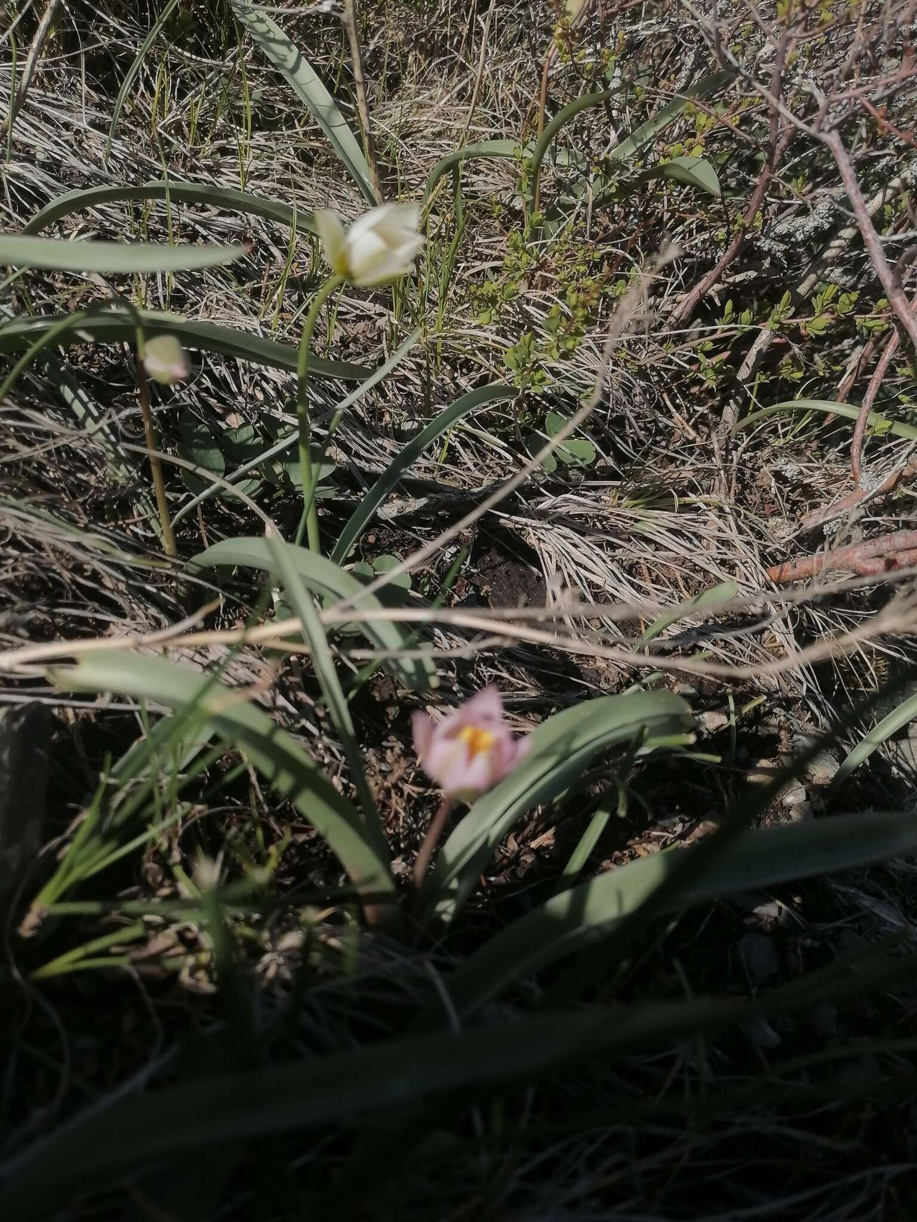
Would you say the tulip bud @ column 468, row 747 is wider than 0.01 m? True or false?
true
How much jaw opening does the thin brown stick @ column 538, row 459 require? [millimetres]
roughly 3 mm
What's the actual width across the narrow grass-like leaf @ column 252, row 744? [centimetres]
roughly 1.3 cm
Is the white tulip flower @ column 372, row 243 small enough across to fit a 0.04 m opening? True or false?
true
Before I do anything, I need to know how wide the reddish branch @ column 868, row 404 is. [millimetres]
roughly 5 mm
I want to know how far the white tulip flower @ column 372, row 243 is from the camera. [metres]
roughly 0.357 m
